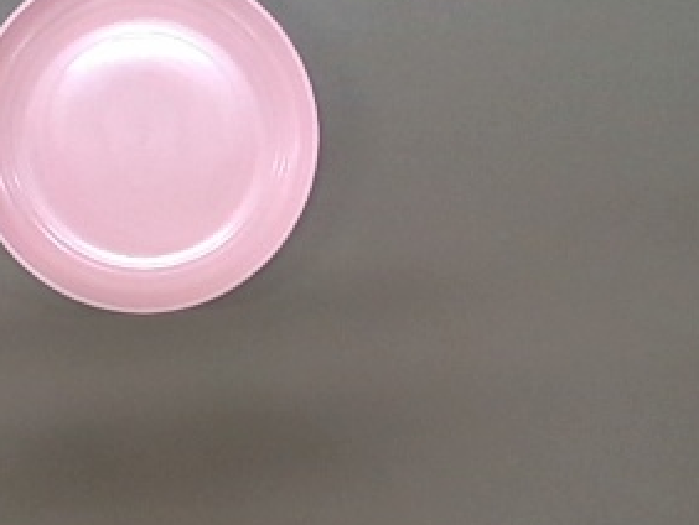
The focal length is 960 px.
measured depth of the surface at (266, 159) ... 556mm
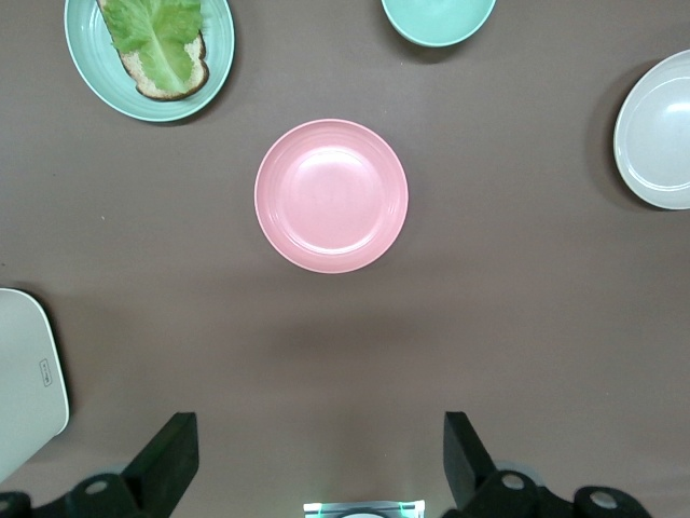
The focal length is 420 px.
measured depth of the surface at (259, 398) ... 625mm
